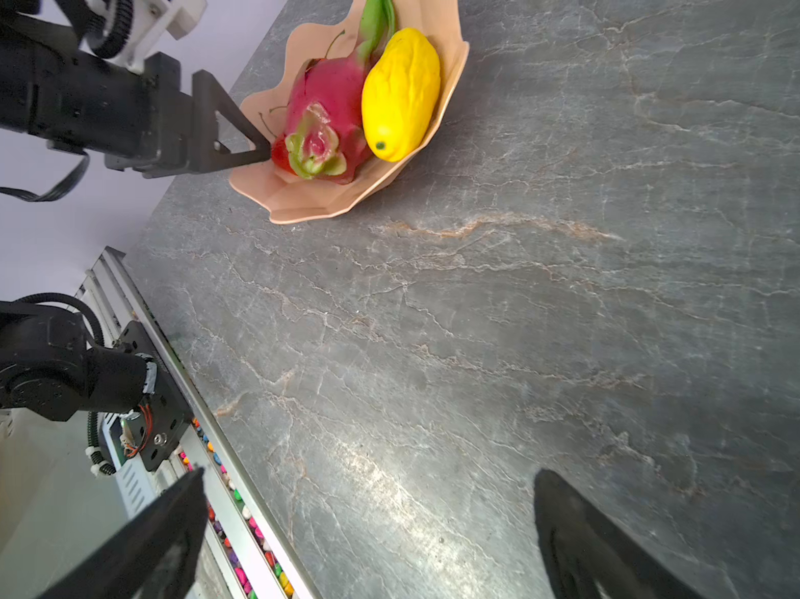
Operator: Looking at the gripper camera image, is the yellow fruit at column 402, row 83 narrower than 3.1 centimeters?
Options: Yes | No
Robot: No
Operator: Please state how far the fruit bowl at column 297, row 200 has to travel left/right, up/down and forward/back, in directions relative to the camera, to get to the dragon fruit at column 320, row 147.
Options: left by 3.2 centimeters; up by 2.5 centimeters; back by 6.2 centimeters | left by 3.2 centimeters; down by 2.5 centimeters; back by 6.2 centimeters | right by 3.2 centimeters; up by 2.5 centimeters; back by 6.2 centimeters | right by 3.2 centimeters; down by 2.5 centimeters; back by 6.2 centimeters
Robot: right by 3.2 centimeters; up by 2.5 centimeters; back by 6.2 centimeters
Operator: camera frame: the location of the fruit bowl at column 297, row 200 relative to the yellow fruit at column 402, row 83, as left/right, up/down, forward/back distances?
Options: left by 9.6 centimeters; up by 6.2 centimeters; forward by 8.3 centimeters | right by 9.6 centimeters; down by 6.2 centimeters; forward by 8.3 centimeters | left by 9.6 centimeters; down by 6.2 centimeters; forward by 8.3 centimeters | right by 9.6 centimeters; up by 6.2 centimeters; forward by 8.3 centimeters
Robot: left by 9.6 centimeters; down by 6.2 centimeters; forward by 8.3 centimeters
